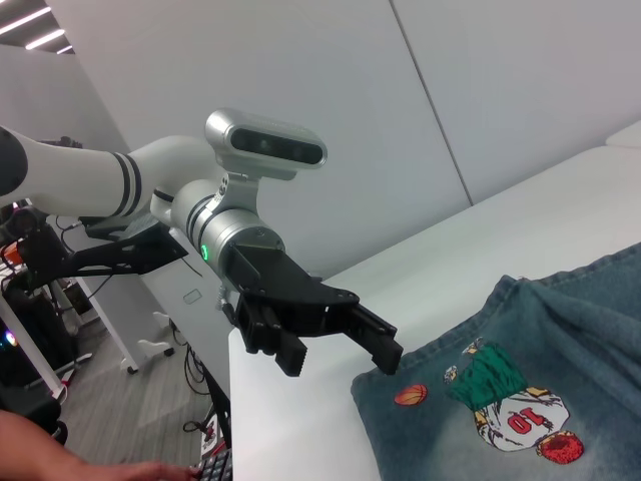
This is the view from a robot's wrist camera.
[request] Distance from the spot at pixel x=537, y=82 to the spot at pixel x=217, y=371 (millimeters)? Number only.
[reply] 1103
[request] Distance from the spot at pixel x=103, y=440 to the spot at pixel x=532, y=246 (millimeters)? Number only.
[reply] 2036
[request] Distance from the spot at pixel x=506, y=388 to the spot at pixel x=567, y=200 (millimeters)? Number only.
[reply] 365
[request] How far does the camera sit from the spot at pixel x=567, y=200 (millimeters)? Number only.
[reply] 720
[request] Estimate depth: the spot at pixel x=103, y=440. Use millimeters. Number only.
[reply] 2244
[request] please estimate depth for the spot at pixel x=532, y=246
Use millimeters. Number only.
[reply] 647
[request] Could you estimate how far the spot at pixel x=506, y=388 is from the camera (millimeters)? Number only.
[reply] 428
